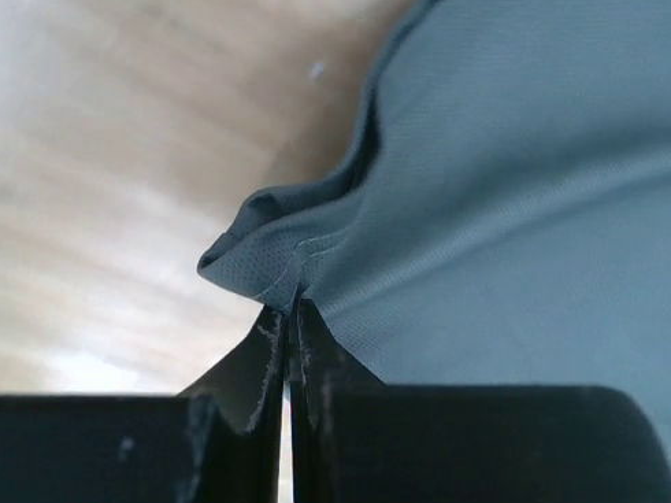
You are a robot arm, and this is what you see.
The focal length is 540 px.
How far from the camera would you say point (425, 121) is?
6.6 inches
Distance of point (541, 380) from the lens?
9.1 inches
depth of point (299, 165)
6.6 inches
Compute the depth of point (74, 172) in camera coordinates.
6.0 inches
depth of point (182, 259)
6.9 inches
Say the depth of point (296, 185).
6.5 inches
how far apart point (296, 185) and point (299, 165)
0.3 inches
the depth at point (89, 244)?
6.5 inches
